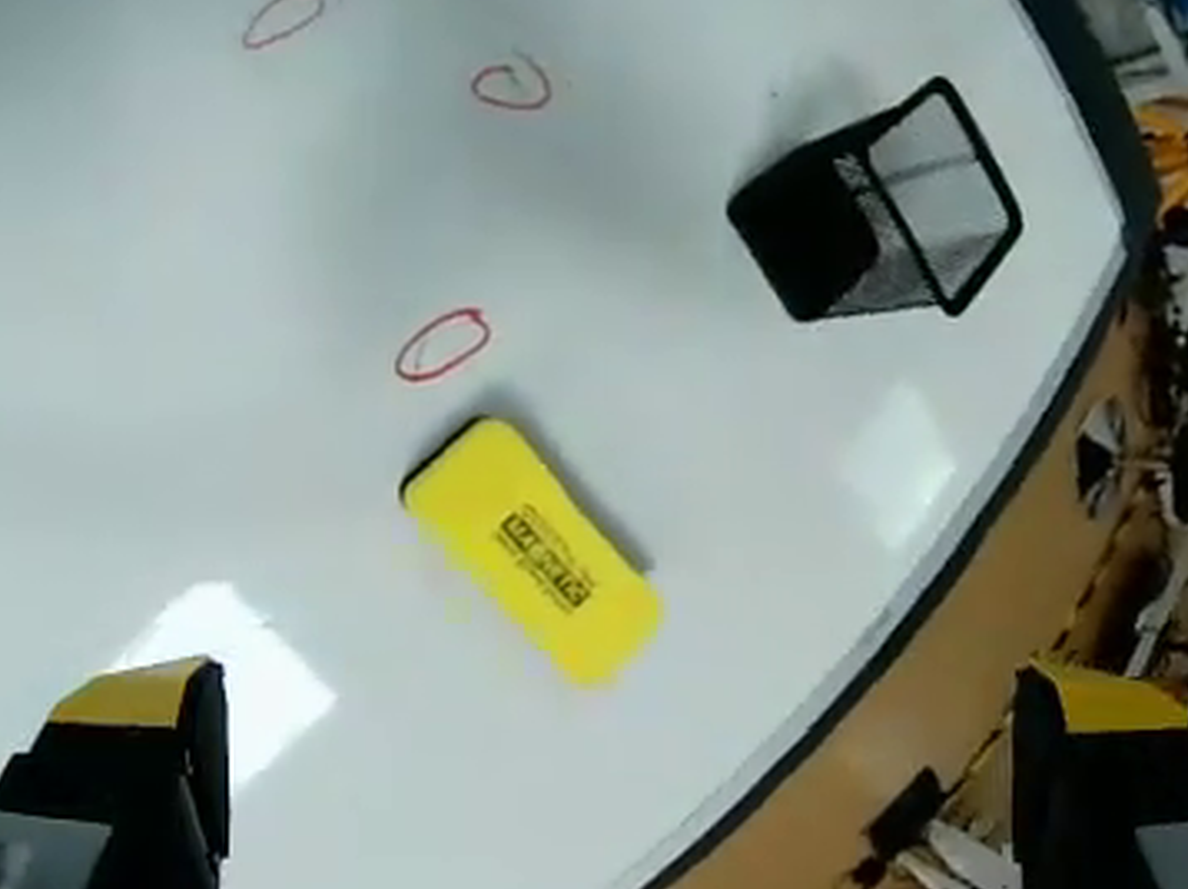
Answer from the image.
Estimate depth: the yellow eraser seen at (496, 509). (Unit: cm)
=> 24.7 centimeters.
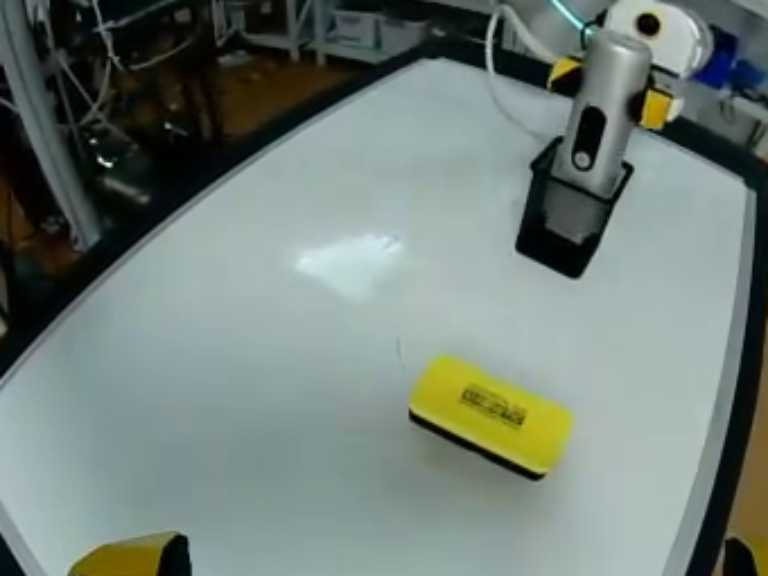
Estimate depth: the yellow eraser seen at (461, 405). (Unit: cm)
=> 32.3 centimeters.
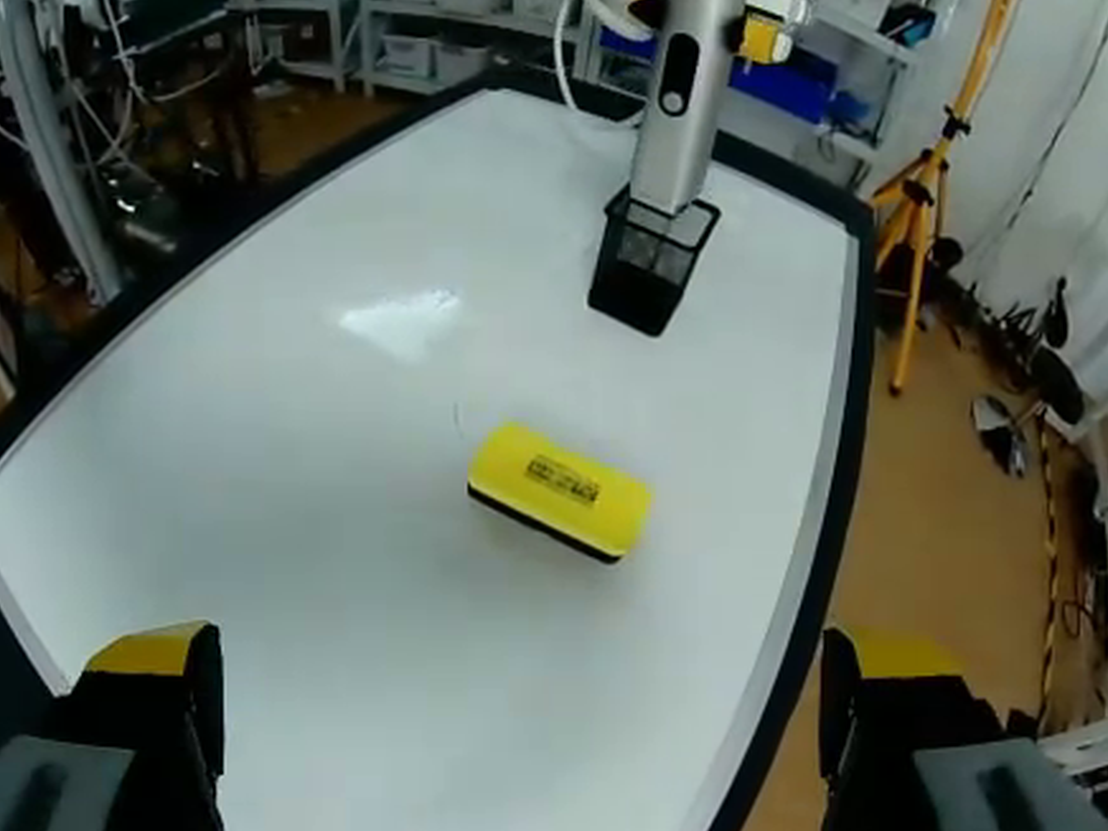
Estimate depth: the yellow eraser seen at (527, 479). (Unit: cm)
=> 32.3 centimeters.
